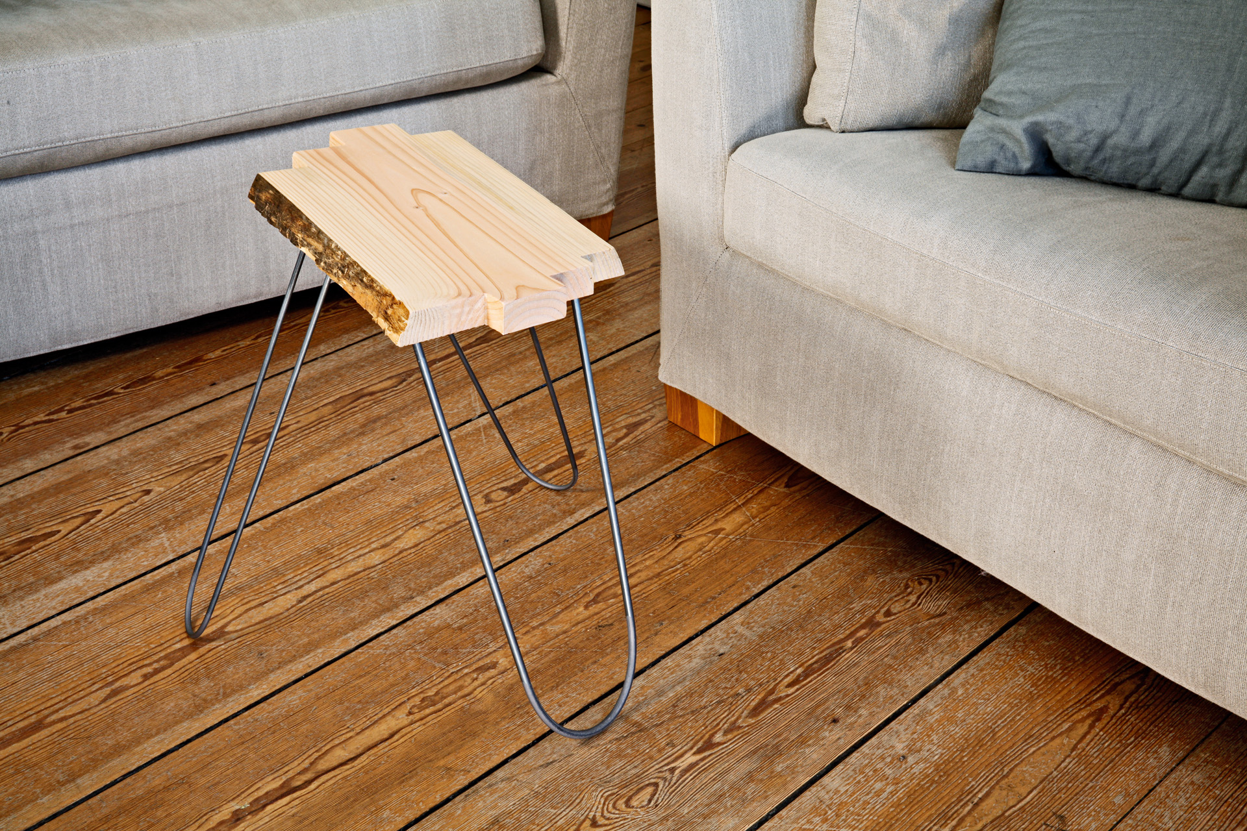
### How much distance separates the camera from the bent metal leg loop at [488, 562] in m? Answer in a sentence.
Looking through the camera, the bent metal leg loop at [488, 562] is about 1.5 meters away.

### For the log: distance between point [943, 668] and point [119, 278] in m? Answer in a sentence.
The real-world distance between point [943, 668] and point [119, 278] is approximately 1.2 meters.

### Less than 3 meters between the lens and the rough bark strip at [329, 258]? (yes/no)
Yes.

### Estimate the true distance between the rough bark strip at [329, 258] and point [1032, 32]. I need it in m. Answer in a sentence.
The distance of the rough bark strip at [329, 258] from point [1032, 32] is about 0.8 meters.

